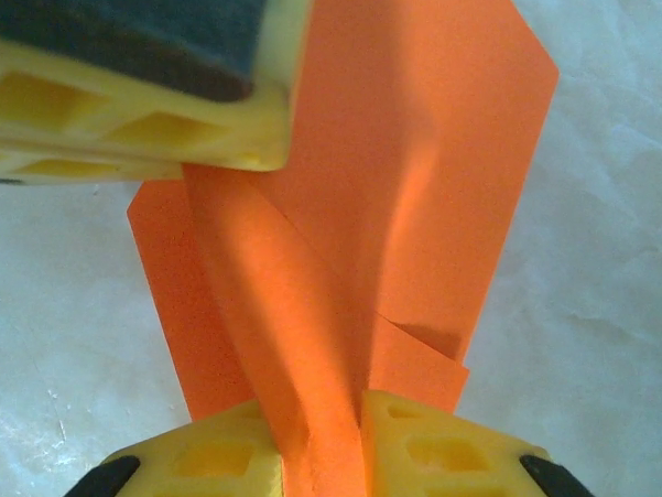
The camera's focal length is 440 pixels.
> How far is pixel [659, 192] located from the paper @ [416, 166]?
85 millimeters
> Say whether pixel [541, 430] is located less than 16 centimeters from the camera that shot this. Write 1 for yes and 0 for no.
1
